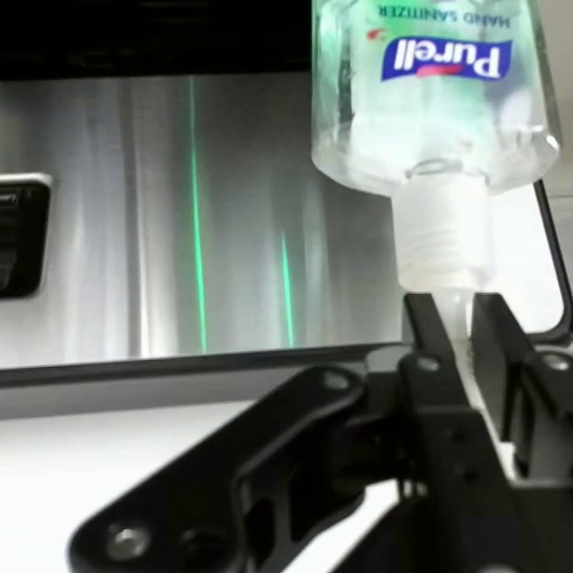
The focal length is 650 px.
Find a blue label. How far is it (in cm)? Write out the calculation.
Location: (419, 55)
Endpoints: (383, 58), (510, 58)
Size in pixels = 510 - 383 = 127 px
Physical size ~ 3.6 cm
Depth = focal length * physical size / size in pixels = 650 * 3.6 / 127 = 18.4 cm
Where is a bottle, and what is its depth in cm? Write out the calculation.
Location: (435, 122)
Endpoints: (312, 119), (555, 119)
Size in pixels = 555 - 312 = 243 px
Physical size ~ 7.1 cm
Depth = focal length * physical size / size in pixels = 650 * 7.1 / 243 = 19.0 cm
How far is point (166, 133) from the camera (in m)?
0.361
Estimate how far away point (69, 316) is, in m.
0.311
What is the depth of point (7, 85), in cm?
36.9
